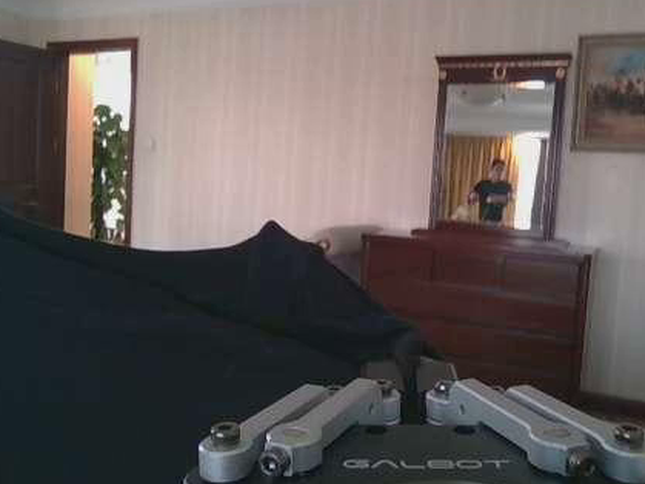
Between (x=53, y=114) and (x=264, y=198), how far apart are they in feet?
6.96

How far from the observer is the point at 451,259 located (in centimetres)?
298.6

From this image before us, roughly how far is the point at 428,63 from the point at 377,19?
43.8 centimetres

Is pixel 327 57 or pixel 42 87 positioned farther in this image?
pixel 42 87

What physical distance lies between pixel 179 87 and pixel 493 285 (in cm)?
268.4

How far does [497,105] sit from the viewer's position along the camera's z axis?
3244 mm

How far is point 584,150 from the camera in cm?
308.1

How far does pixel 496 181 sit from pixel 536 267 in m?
0.68

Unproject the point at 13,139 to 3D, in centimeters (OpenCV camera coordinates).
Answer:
(-232.4, -77.6, 473.9)

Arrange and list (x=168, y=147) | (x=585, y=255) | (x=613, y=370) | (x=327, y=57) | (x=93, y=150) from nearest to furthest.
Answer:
(x=585, y=255) < (x=613, y=370) < (x=327, y=57) < (x=168, y=147) < (x=93, y=150)

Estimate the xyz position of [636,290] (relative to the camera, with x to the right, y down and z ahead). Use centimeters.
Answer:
(163.4, 25.4, 300.4)

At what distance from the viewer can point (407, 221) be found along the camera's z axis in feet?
11.76

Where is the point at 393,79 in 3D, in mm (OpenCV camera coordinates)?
(427, -974, 3579)

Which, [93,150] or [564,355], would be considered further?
[93,150]

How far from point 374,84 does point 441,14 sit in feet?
1.82

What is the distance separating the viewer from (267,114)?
401.1 cm

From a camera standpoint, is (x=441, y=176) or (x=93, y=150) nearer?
(x=441, y=176)

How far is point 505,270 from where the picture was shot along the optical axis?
9.391 ft

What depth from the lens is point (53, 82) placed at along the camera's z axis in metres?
4.96

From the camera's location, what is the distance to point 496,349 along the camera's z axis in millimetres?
2888

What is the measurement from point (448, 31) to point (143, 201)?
2.50 m

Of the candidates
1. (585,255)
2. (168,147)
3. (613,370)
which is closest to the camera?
(585,255)

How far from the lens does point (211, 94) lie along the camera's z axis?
421.5cm
